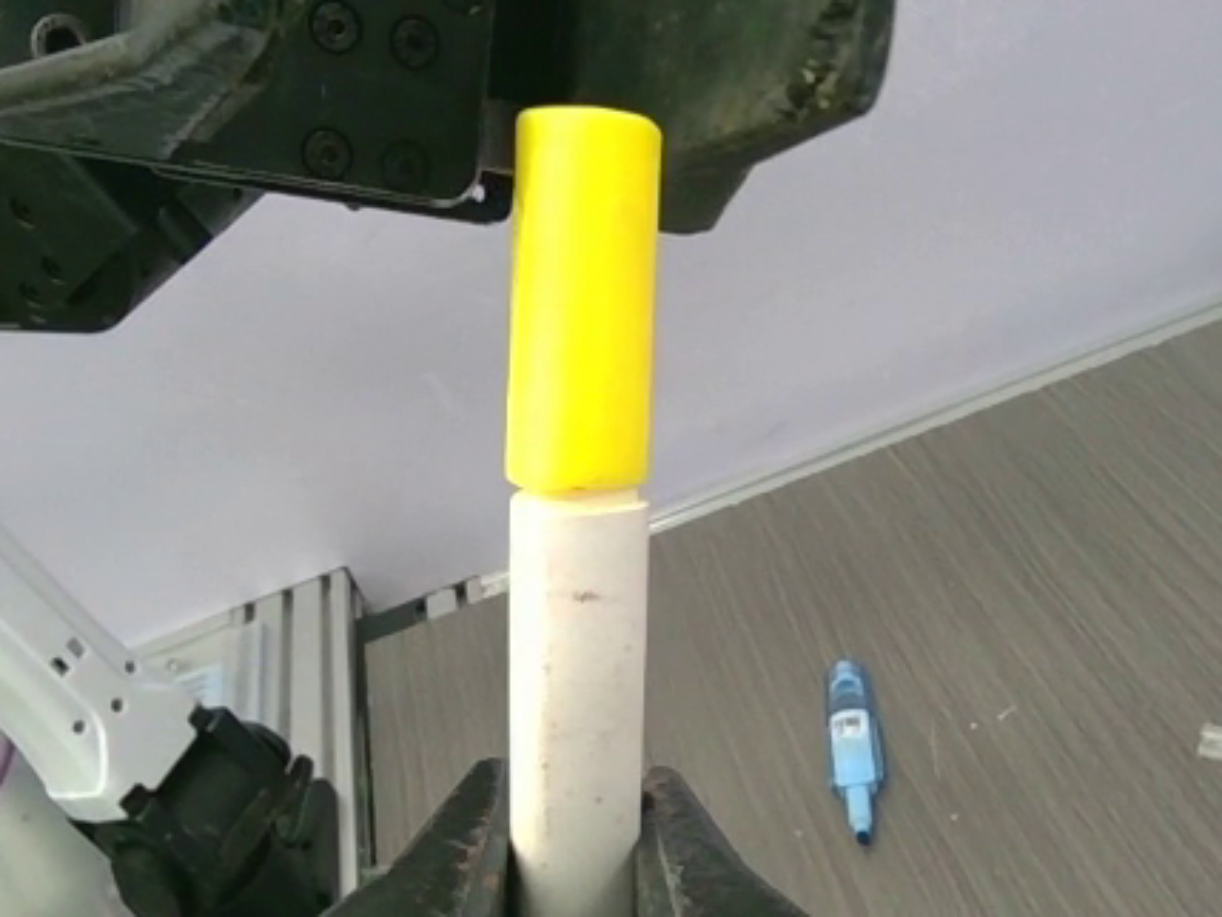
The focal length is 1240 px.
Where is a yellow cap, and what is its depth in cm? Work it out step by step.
Location: (588, 149)
Endpoints: (575, 489), (590, 108)
Apparent span = sqrt((590 - 575)^2 + (489 - 108)^2) = 381 px
True span: about 3.0 cm
Distance from the camera = focal length * true span / apparent span = 1240 * 3.0 / 381 = 9.8 cm
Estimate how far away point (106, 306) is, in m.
0.278
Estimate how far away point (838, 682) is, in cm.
64.1
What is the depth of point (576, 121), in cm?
9.6
